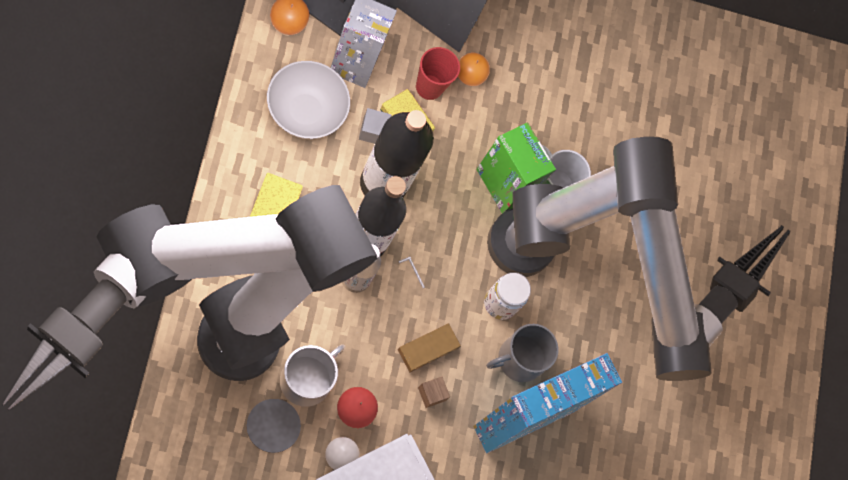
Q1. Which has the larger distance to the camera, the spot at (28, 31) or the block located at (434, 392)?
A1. My answer is the spot at (28, 31).

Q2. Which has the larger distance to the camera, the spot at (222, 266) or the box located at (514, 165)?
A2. My answer is the box located at (514, 165).

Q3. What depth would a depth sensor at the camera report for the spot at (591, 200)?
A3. Around 2.3 meters.

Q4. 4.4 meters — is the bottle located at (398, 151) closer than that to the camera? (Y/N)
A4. Y

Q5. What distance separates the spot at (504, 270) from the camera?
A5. 2.6 meters or so.

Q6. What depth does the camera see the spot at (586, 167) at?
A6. 2.6 meters.

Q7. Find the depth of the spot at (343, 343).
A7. Close to 2.5 meters.

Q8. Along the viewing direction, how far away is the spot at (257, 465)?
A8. Roughly 2.4 meters from the viewpoint.

